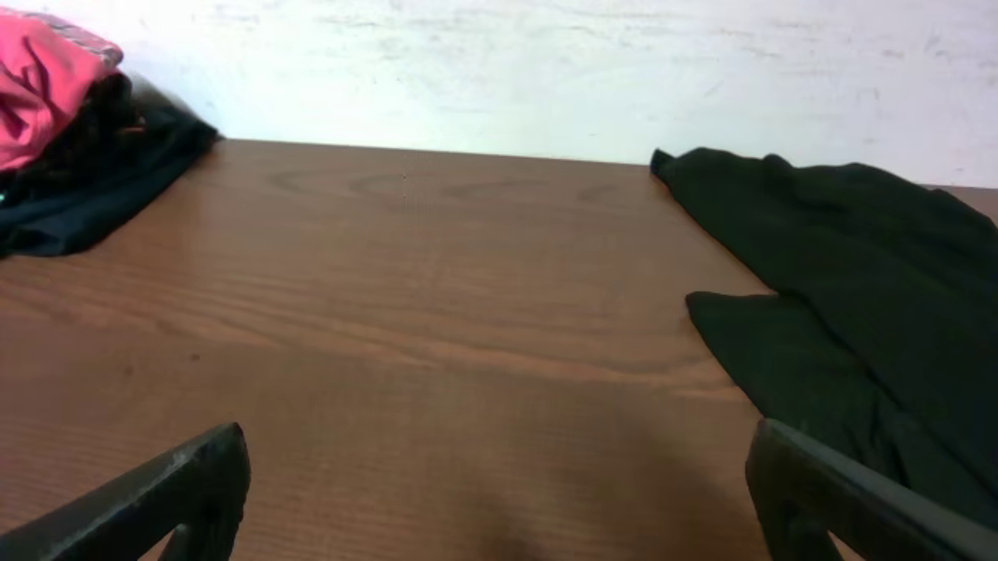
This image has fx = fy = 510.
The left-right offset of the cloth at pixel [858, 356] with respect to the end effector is 227 millimetres to the right.
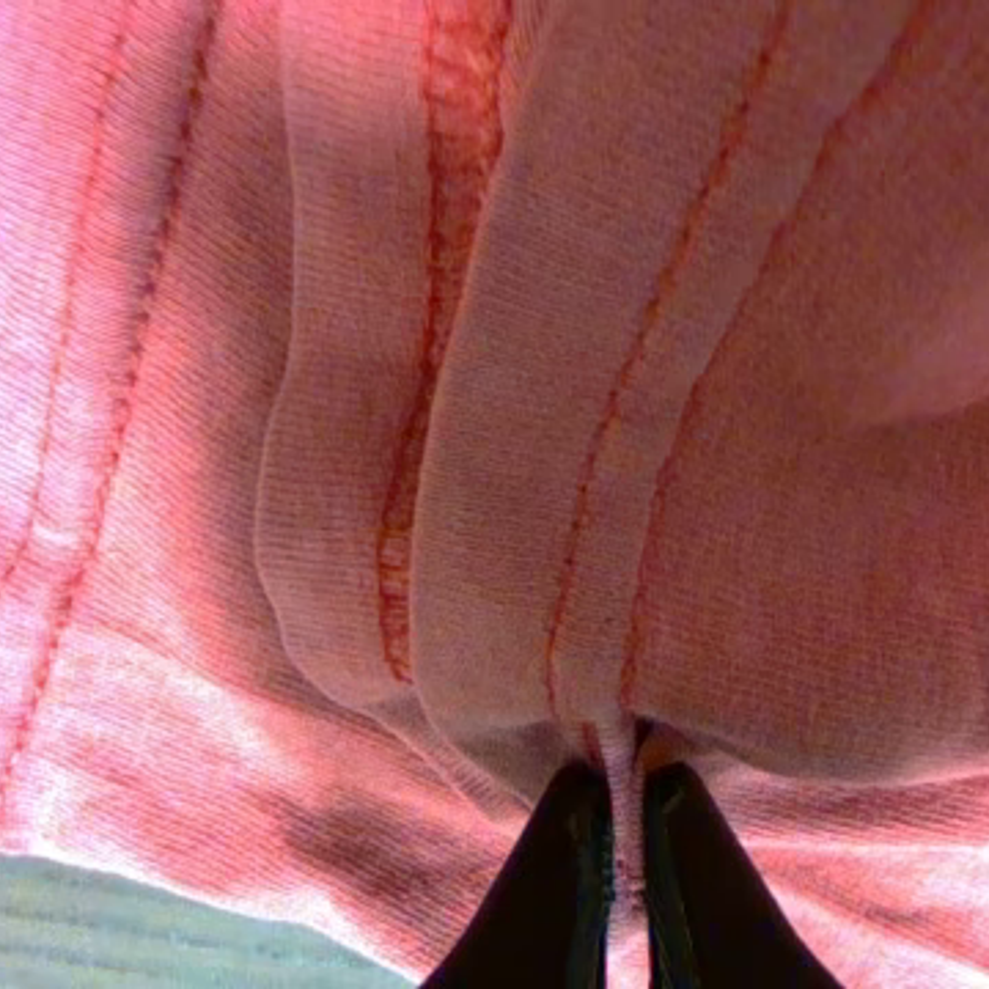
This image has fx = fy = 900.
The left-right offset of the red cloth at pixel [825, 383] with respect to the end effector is 18 millimetres to the right.
